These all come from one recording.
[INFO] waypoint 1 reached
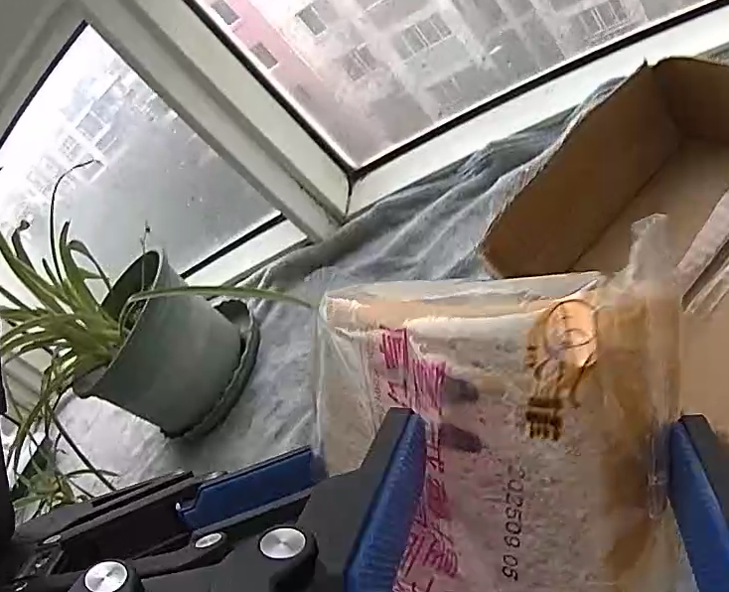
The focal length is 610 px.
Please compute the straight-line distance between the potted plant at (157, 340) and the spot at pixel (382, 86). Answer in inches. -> Approximately 10.9 inches.
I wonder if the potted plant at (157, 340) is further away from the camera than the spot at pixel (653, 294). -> Yep.
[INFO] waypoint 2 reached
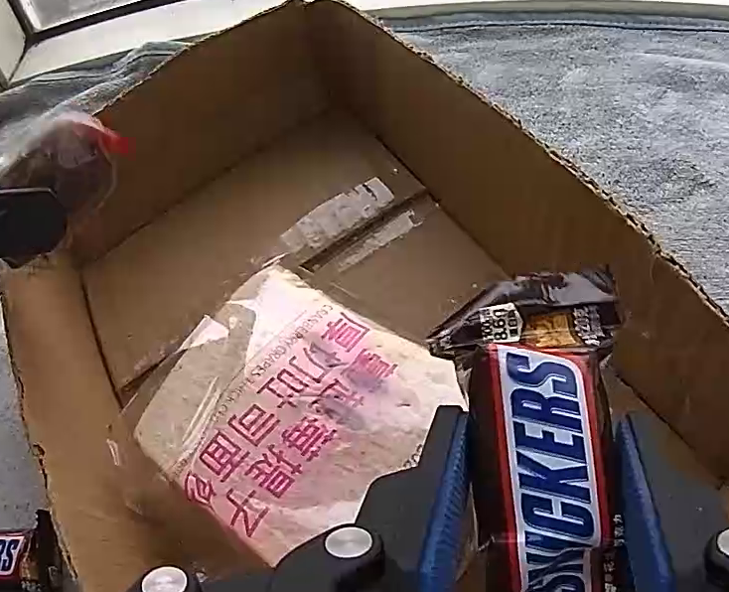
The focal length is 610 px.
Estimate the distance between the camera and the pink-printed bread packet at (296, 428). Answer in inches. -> Approximately 6.2 inches.
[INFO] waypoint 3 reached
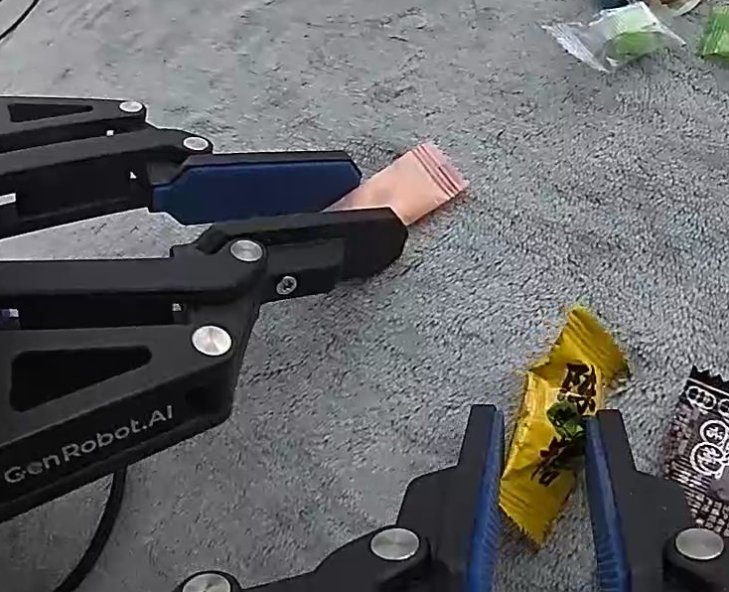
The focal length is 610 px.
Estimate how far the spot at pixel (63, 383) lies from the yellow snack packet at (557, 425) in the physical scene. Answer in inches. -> Approximately 3.7 inches.
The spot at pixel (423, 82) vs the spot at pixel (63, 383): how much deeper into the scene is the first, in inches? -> Approximately 3.4 inches.
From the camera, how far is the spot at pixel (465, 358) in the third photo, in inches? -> Approximately 5.6 inches.
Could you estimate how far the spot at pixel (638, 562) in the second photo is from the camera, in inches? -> Approximately 3.1 inches.
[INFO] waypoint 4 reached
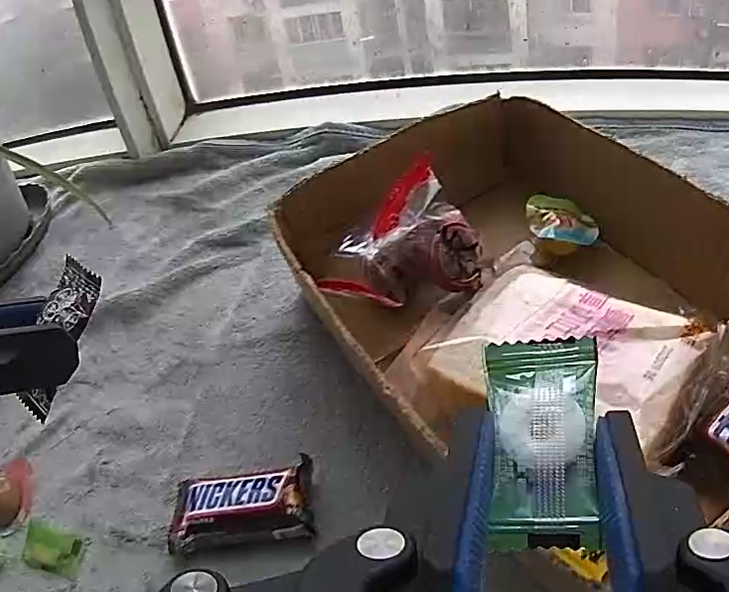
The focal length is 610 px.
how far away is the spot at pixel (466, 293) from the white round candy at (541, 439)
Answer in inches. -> Approximately 7.2 inches.
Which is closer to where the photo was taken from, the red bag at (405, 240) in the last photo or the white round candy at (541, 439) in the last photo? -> The white round candy.
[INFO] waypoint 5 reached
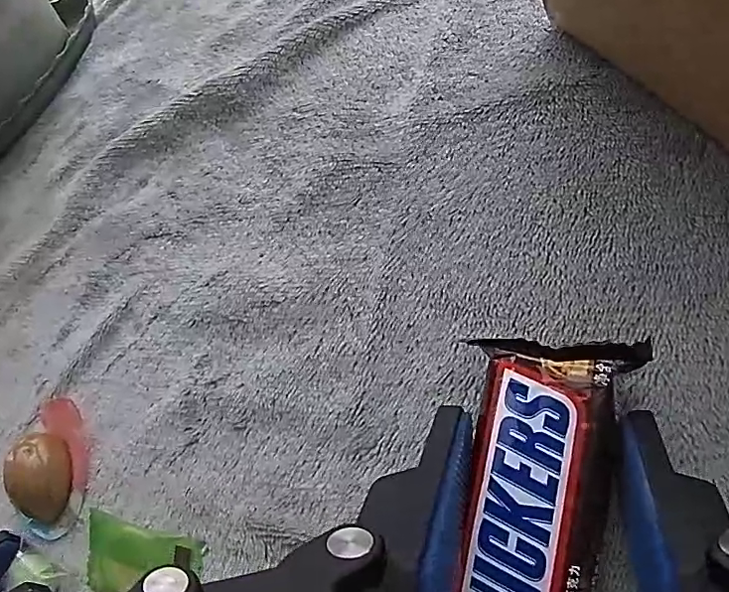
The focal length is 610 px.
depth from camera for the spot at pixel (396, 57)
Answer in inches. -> Approximately 7.9 inches.
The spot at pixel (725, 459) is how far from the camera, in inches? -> Approximately 4.1 inches.
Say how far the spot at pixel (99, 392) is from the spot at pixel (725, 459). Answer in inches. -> Approximately 7.1 inches.
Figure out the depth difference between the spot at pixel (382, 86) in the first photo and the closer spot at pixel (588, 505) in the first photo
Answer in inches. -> Approximately 15.3 inches.
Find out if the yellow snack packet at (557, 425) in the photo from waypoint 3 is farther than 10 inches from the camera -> Nope.
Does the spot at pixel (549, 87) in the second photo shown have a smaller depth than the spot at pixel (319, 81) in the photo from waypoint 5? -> Nope.
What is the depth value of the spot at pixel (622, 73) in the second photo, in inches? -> Approximately 10.4 inches.
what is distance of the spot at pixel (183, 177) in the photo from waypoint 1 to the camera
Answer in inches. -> Approximately 23.6 inches.
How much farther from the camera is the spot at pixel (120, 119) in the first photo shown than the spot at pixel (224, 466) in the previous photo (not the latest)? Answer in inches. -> 10.6 inches.
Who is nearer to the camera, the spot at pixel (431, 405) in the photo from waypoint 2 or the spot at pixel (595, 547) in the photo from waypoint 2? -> The spot at pixel (595, 547) in the photo from waypoint 2.
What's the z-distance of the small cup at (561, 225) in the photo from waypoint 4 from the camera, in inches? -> Approximately 12.0 inches.
